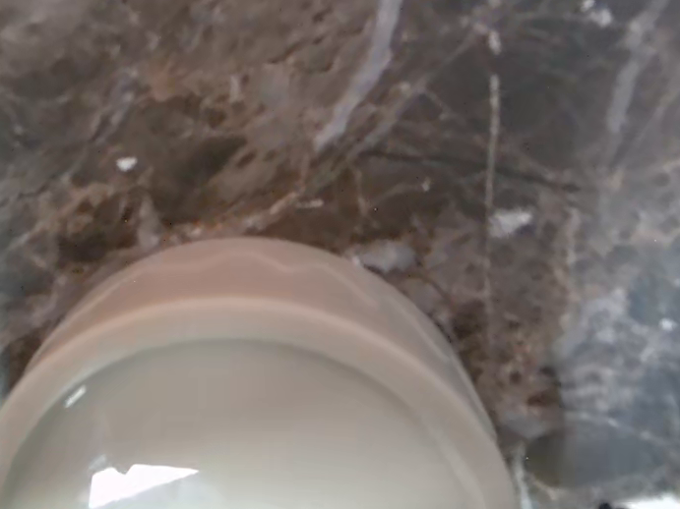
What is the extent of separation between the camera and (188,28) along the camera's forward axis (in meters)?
0.09

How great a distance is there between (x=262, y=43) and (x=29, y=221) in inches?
1.75

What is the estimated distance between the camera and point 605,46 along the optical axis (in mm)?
96

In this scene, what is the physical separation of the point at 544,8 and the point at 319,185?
0.04m

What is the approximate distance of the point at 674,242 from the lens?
10.6cm

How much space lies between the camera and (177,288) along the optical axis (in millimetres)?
90

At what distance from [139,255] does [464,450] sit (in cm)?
5.3

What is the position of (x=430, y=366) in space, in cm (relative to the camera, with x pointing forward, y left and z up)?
(9.3, -1.1, -1.3)

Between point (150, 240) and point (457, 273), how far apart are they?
0.156ft

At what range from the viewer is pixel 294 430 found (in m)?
0.09

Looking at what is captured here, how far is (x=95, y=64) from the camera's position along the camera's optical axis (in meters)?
0.09

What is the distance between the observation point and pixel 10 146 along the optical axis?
0.307 ft

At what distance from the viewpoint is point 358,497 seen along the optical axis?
0.09m

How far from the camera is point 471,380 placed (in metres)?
0.11

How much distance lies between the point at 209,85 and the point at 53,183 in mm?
28

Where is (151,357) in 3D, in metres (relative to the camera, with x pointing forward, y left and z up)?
(0.087, 0.025, -0.012)

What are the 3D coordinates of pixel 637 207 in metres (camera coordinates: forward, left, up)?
(0.104, -0.043, 0.007)

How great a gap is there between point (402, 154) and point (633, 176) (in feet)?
0.11
